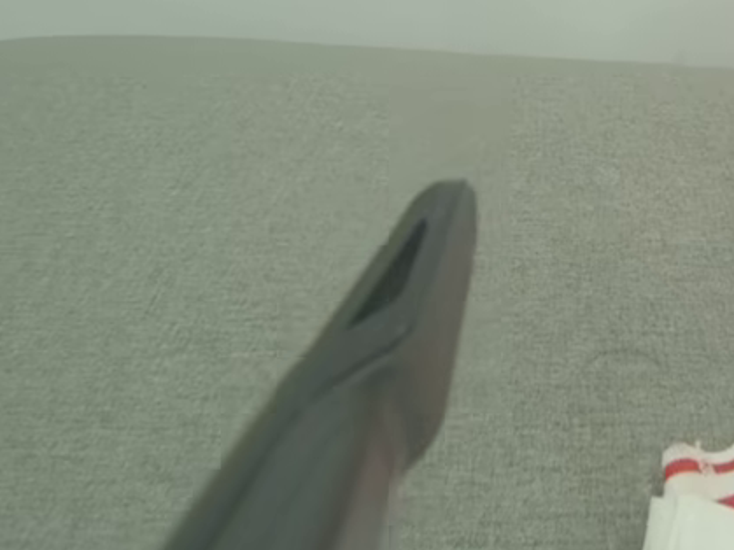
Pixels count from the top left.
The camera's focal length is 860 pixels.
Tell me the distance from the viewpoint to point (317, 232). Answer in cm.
31.1 centimeters
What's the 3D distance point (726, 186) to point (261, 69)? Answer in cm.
23.5 centimeters
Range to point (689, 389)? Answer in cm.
23.7 centimeters
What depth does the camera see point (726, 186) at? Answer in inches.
12.3 inches
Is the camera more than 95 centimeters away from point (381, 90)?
no
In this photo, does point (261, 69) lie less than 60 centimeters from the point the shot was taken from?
yes
